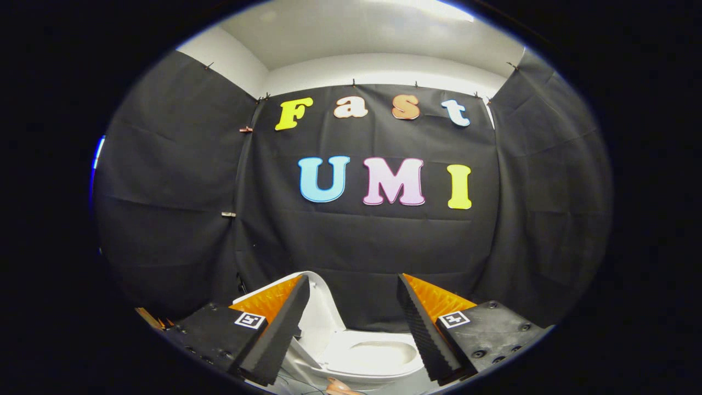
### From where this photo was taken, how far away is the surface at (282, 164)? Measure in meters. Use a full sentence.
The photo places the surface at (282, 164) at a depth of 1.02 m.

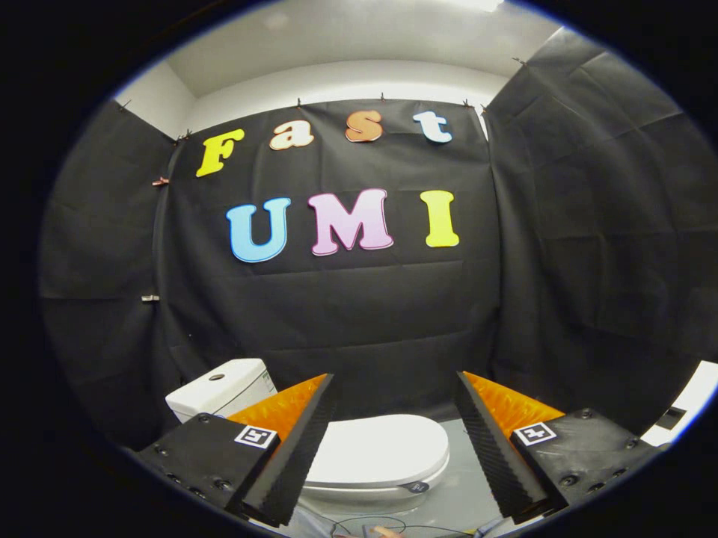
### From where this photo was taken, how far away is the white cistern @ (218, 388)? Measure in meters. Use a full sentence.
The photo places the white cistern @ (218, 388) at a depth of 0.40 m.

